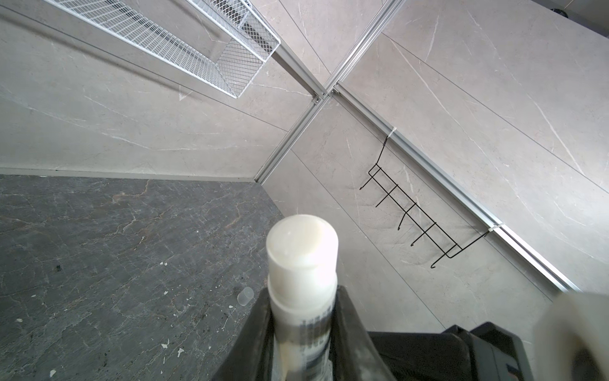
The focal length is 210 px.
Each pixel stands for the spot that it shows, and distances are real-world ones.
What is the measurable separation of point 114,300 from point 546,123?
0.98 meters

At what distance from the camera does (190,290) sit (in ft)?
1.30

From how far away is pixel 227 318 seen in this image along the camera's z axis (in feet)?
1.32

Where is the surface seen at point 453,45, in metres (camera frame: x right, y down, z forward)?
(0.452, -0.380, 0.641)

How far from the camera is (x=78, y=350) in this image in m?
0.26

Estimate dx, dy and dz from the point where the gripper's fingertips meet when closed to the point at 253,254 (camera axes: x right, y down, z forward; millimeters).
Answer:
(-136, 134, 476)

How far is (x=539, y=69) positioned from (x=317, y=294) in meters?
0.84

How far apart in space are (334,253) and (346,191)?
2.391 feet

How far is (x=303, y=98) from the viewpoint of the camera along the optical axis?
2.537ft

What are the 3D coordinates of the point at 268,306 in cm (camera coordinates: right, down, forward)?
(-1.3, 4.3, 7.7)

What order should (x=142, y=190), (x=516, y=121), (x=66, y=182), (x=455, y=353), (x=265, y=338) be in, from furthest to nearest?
(x=516, y=121), (x=142, y=190), (x=66, y=182), (x=455, y=353), (x=265, y=338)

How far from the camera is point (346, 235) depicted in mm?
776

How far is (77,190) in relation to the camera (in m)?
0.38

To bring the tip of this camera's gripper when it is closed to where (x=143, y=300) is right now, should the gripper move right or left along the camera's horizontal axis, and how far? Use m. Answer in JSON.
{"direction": "left", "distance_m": 0.253}

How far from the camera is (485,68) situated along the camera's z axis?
605mm

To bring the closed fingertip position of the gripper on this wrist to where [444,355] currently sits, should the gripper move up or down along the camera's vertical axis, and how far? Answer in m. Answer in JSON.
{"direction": "down", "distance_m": 0.024}

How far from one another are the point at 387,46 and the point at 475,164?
17.79 inches

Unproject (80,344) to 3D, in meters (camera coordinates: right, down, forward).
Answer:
(-0.275, 0.189, 0.262)

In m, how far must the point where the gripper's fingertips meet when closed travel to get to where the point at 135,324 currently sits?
0.36

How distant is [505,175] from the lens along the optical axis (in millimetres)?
583

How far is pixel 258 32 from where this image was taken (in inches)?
15.49

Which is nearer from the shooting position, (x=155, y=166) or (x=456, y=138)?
(x=155, y=166)

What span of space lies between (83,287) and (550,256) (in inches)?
38.12

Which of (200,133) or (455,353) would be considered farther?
(200,133)

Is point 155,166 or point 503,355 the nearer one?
point 503,355

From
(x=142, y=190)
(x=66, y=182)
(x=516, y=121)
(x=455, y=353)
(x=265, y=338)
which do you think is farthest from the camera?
(x=516, y=121)

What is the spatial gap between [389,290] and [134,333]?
0.68 metres
